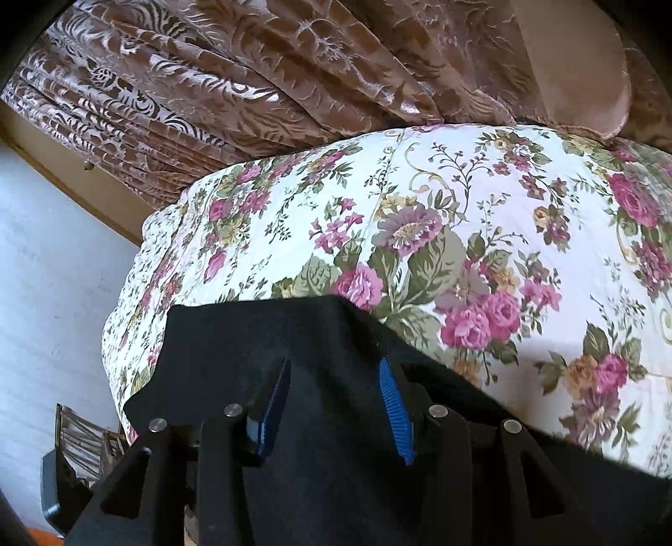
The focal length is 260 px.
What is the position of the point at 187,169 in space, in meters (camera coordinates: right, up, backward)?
(-0.355, 0.297, -0.500)

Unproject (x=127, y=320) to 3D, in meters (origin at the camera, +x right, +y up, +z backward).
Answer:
(-0.513, -0.070, -0.489)

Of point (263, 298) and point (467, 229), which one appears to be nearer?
point (467, 229)

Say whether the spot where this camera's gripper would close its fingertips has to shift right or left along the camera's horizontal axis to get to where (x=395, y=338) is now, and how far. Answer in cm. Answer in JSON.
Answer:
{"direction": "right", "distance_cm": 3.9}

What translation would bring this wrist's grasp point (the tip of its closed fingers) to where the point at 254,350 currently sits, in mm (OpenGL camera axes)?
(-68, -13, -80)

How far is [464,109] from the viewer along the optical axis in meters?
0.236

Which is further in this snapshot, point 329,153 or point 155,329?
point 155,329

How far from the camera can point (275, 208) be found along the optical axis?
329 mm

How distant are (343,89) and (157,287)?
19.96 inches

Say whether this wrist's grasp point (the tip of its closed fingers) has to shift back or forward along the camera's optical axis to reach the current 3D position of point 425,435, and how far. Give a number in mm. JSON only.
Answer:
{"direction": "back", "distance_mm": 59}

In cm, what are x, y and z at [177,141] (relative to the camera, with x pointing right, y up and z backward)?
(-32.7, 31.4, -39.7)

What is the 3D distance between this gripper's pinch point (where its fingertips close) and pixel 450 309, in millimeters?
88

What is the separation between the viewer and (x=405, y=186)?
0.232 meters

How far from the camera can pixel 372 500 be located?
0.111 metres

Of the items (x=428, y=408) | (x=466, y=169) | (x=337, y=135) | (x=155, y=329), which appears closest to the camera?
(x=428, y=408)

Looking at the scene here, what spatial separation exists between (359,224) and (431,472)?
0.218 metres

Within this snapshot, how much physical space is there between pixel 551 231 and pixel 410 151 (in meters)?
0.174

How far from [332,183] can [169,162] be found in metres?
0.460

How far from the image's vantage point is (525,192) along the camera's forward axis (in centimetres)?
16.3

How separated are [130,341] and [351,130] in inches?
23.50

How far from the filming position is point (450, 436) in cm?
6.2

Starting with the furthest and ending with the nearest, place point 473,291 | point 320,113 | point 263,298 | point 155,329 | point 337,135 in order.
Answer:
1. point 155,329
2. point 337,135
3. point 320,113
4. point 263,298
5. point 473,291

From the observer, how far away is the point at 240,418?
0.072 meters

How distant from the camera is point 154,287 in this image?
18.43 inches

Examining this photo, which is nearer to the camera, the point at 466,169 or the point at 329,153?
the point at 466,169

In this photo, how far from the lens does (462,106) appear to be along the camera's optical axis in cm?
23.6

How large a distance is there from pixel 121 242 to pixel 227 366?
68.28 inches
